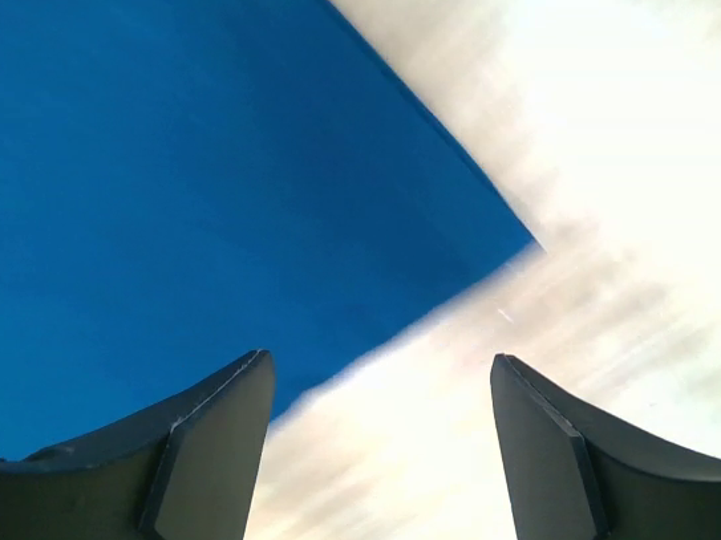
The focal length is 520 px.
Side offset from my fingertips to the navy cloth at x=205, y=181? Roughly is fine. Reply in plain English.
7 centimetres left to line up with the navy cloth at x=205, y=181.

Tell me the distance from the viewpoint to the navy cloth at x=205, y=181. Roughly is fine. Reply in plain English.
It's roughly 21 centimetres from the lens.

